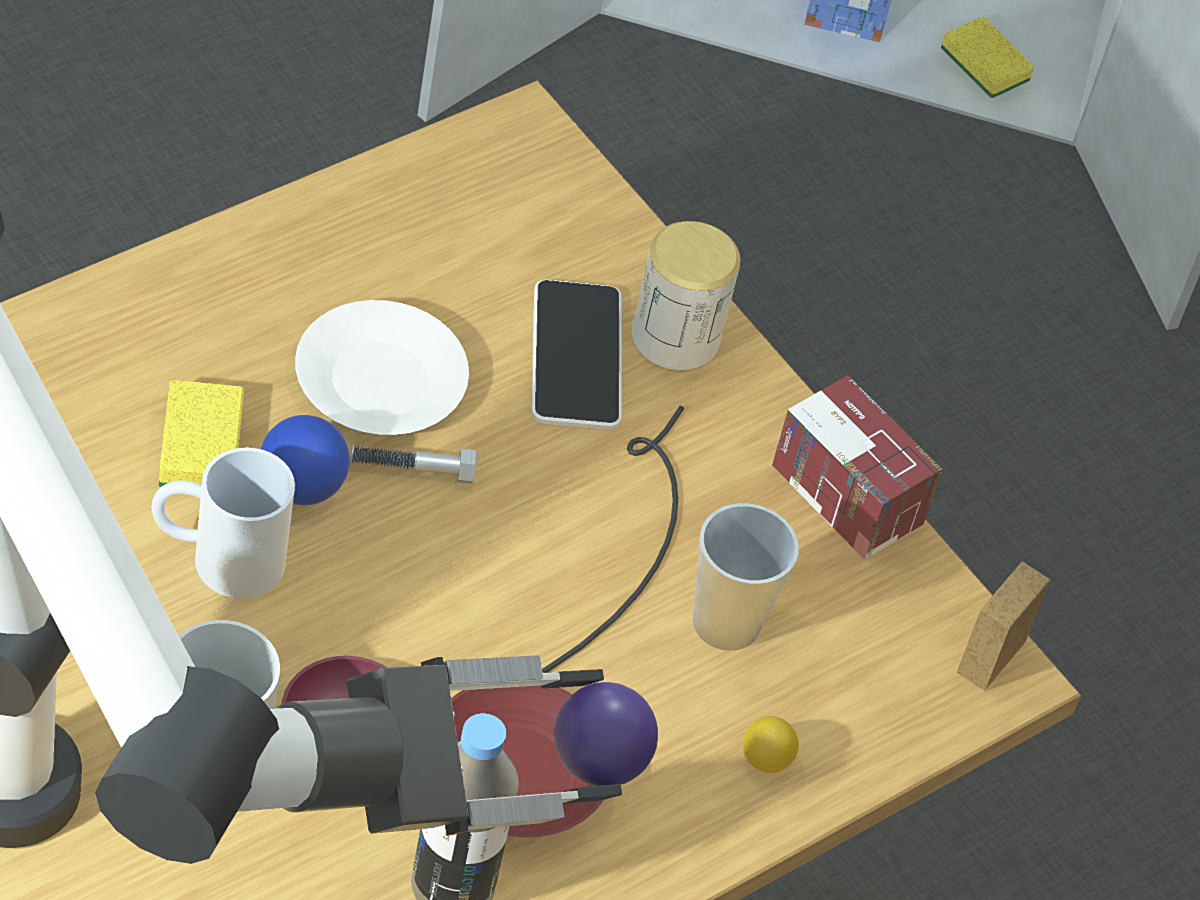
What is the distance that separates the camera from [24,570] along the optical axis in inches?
94.37

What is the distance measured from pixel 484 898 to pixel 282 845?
155 mm

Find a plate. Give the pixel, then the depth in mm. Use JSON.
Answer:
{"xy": [382, 367], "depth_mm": 2921}

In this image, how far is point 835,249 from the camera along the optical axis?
164.64 inches

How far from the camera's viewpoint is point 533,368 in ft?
9.642

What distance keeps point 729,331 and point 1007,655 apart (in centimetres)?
38.8

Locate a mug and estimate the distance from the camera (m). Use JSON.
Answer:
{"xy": [237, 521], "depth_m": 2.688}

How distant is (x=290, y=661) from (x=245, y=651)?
0.066 meters

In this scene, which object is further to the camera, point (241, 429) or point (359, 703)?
point (241, 429)

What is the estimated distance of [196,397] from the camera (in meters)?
2.845

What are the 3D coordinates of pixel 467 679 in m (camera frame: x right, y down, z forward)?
(-0.081, 0.141, 2.207)

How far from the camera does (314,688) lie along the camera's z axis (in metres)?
2.709

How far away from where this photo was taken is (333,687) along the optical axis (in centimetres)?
271.5

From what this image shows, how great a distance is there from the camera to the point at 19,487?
2116 mm

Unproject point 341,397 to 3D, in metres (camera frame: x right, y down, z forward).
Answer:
(-0.208, -0.042, 2.895)

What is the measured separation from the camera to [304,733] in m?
2.100

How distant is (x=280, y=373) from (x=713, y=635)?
0.421 m

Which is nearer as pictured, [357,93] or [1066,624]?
[1066,624]

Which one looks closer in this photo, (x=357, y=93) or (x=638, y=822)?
(x=638, y=822)
